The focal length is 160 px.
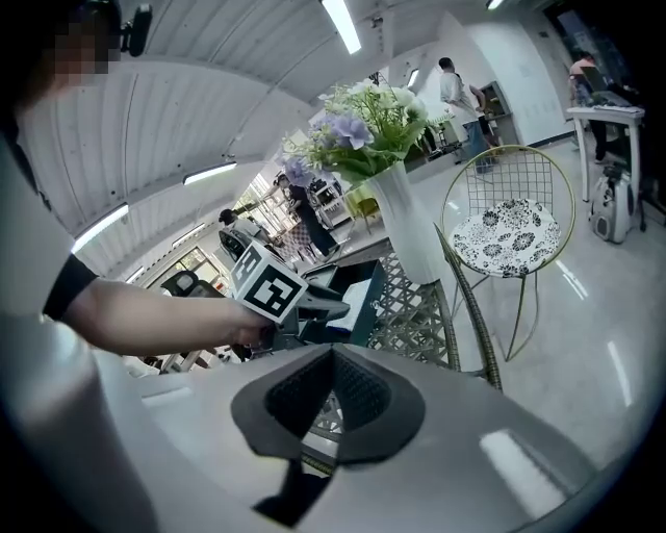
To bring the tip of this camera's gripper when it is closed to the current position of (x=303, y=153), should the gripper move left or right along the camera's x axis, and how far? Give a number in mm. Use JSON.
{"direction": "left", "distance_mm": 33}

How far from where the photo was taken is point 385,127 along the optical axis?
0.165m

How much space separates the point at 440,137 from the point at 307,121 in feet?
12.721

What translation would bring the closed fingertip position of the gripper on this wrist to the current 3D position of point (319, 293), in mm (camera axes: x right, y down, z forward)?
(-20, -1, 189)

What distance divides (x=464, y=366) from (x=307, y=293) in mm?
258

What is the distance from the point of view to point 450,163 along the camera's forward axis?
2.622m

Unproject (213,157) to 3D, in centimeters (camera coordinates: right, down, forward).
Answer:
(-230.2, -206.8, 220.6)

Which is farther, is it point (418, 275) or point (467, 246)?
point (467, 246)

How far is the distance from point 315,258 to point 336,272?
2537mm

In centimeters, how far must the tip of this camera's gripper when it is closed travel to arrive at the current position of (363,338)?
21.1

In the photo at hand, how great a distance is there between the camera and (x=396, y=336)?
0.263 m

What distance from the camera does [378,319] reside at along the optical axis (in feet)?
1.055

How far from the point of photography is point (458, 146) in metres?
2.390

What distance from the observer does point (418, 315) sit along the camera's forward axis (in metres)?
0.266

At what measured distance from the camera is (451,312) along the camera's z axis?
0.745 feet

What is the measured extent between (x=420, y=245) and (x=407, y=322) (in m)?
0.145

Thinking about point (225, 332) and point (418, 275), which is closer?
point (225, 332)

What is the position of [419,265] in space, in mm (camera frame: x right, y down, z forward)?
(161, 1, 273)

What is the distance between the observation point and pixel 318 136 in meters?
0.146

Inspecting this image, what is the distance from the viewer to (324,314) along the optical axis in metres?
0.243

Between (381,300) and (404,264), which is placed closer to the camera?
(404,264)

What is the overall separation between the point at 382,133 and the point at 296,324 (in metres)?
0.285

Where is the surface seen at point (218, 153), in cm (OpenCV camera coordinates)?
(-221.2, -213.8, 219.8)

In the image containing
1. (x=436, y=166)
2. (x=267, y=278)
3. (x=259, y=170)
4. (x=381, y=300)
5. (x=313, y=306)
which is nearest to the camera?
(x=267, y=278)

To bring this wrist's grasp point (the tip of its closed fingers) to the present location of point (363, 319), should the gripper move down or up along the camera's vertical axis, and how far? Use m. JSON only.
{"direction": "down", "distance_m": 0.050}

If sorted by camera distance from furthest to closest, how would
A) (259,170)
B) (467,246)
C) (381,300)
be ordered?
(259,170)
(467,246)
(381,300)

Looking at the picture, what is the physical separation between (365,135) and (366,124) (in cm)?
1.6
